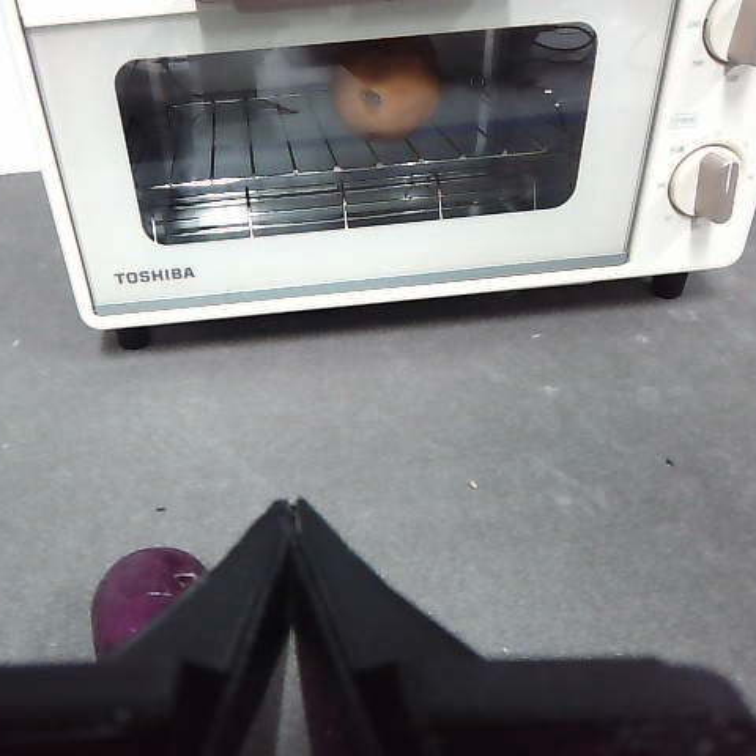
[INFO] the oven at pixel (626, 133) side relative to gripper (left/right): right
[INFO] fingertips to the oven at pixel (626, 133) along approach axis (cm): 27
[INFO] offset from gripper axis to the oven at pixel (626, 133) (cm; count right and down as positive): 16, -6
